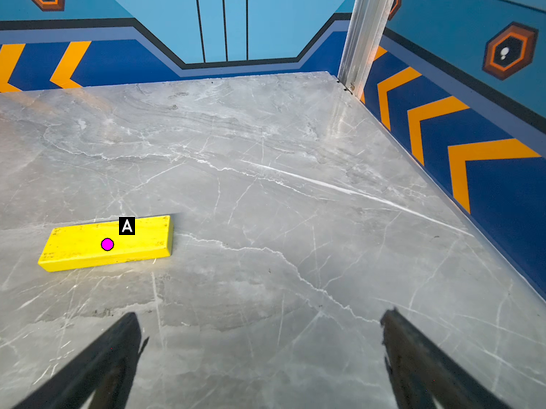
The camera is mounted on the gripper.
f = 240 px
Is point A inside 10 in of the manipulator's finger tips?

yes

